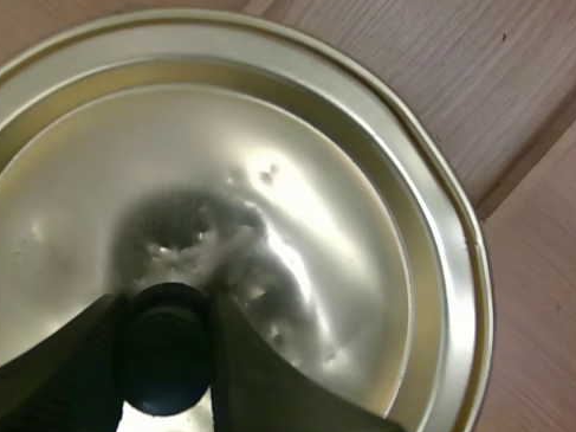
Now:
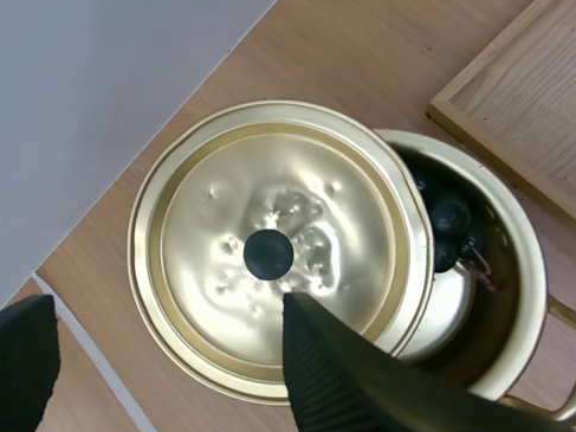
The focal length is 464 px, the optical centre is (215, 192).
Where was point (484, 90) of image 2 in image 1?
[299, 6]
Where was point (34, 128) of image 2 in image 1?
out of view
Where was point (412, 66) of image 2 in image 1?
out of view
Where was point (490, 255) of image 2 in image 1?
hidden
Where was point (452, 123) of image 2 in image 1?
hidden
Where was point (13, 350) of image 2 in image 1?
on the gripper
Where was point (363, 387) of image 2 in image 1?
on the gripper
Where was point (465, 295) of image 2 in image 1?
hidden
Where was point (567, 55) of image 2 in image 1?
out of view
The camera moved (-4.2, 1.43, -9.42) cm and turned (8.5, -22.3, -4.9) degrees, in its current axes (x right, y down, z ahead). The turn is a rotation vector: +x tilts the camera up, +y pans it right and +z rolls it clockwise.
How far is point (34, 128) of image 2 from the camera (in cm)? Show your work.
In image 1: out of view, so can't triangulate
Depth by eye ~ 29.1 cm
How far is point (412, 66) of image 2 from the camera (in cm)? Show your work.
In image 1: out of view, so can't triangulate
Depth by eye ~ 32.6 cm
